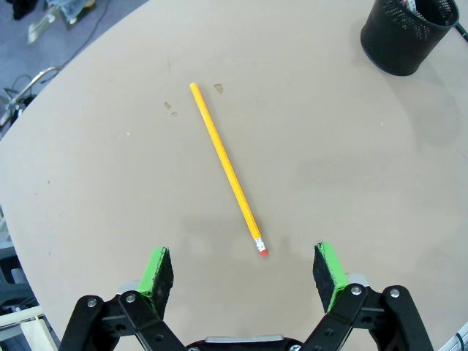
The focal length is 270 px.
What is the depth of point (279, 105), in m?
0.250
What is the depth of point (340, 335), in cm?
7.0
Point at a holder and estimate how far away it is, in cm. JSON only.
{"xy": [405, 34], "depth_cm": 17.3}
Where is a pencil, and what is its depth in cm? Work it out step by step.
Pixel: (225, 166)
Edges: (192, 83), (265, 256)
Size in the image = √((265 − 192)² + (256 − 83)²) = 188 px
True size ≈ 18.4 cm
Depth = focal length × true size ÷ size in the image = 270 × 18.4 ÷ 188 = 26.4 cm
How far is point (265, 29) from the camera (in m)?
0.261
